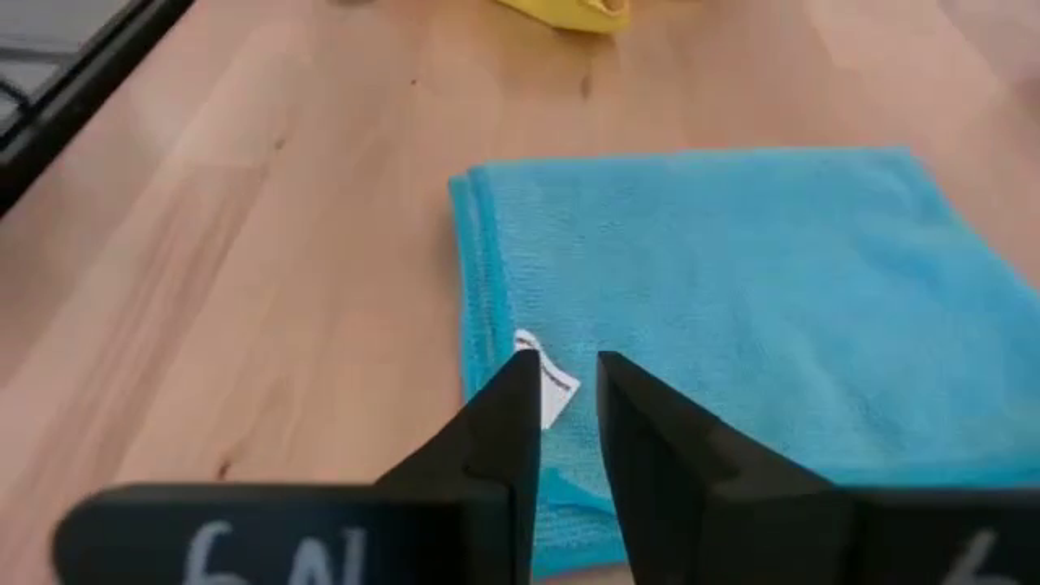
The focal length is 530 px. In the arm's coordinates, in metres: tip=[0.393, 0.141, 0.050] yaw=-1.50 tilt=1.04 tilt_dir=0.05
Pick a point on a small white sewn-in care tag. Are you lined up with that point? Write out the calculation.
Small white sewn-in care tag: pixel (561, 384)
Spot straight below the gripper: (549, 473)
Error right in the image ≈ 0.004 m
Error up in the image ≈ 0.028 m
Image right, in the arm's axes = (cos(yaw), sin(yaw)) = (cos(-1.50), sin(-1.50)) = (0.071, -0.997)
Image up, in the arm's axes = (-sin(yaw), cos(yaw)) = (0.997, 0.071)
Move = error right × image right + error up × image up = 0.004 × (0.071, -0.997) + 0.028 × (0.997, 0.071) = (0.028, -0.002) m
Target = tip + move = (0.393, 0.141) + (0.028, -0.002) = (0.421, 0.139) m
Distance to move = √(0.028² + (-0.002)²) = 0.028 m
Lined up (within 0.02 m)? 0.028 ≥ 0.02, so no
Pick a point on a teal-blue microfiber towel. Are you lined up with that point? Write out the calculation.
Teal-blue microfiber towel: pixel (782, 273)
Spot straight below the gripper: (549, 473)
Error right in the image ≈ 0.093 m
Error up in the image ≈ 0.078 m
Image right, in the arm's axes = (cos(yaw), sin(yaw)) = (cos(-1.50), sin(-1.50)) = (0.071, -0.997)
Image up, in the arm's axes = (-sin(yaw), cos(yaw)) = (0.997, 0.071)
Move = error right × image right + error up × image up = 0.093 × (0.071, -0.997) + 0.078 × (0.997, 0.071) = (0.084, -0.087) m
Target = tip + move = (0.393, 0.141) + (0.084, -0.087) = (0.477, 0.054) m
Distance to move = √(0.084² + (-0.087)²) = 0.121 m
Lined up (within 0.02 m)? 0.121 ≥ 0.02, so no
